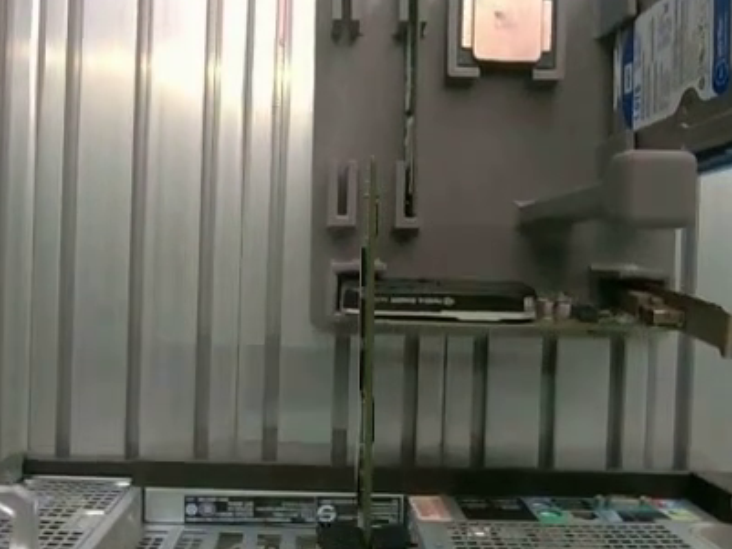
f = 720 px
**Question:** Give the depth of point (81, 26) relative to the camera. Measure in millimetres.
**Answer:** 403 millimetres

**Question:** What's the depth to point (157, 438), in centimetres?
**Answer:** 40.5 centimetres

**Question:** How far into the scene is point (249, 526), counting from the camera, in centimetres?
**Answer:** 39.0 centimetres

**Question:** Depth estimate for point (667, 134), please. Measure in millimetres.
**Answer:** 349 millimetres

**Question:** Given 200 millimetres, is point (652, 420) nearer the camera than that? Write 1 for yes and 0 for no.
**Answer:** 0

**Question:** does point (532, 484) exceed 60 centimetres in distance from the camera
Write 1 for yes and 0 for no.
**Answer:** 0

